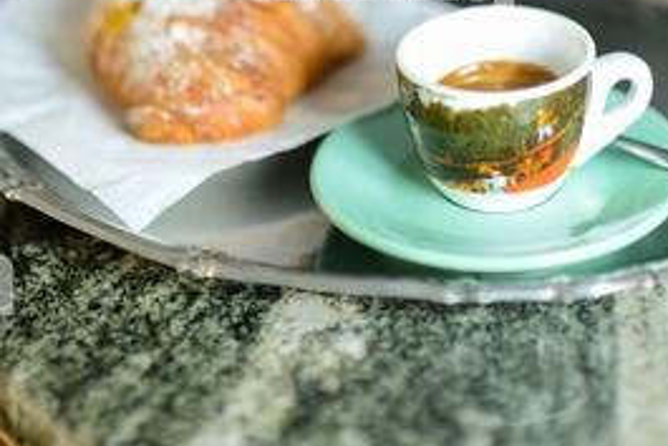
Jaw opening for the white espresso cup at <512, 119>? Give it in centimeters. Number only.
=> 6.3
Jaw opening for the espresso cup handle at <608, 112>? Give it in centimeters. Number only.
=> 1.9
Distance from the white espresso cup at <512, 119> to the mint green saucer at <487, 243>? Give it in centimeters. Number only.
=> 3.9
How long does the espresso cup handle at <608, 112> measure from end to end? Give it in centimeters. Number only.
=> 3.9
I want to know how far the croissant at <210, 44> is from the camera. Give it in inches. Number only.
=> 33.2
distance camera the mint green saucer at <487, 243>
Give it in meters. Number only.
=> 0.744
